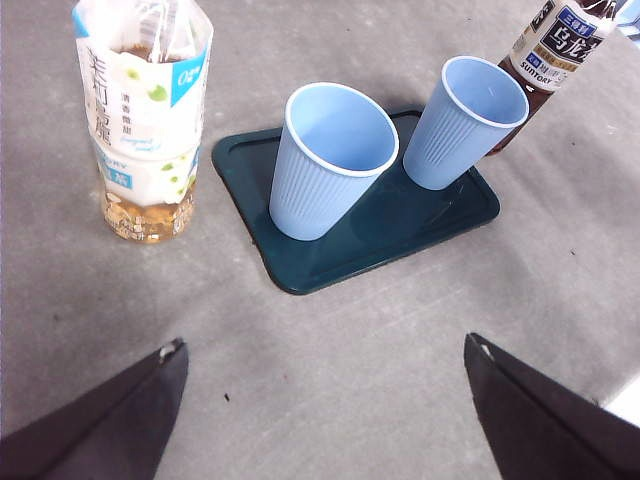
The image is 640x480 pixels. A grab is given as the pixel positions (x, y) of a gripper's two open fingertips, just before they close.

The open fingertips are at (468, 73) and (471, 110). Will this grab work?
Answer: Yes

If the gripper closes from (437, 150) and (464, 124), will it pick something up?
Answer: Yes

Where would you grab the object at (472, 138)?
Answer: [[422, 106], [510, 139]]

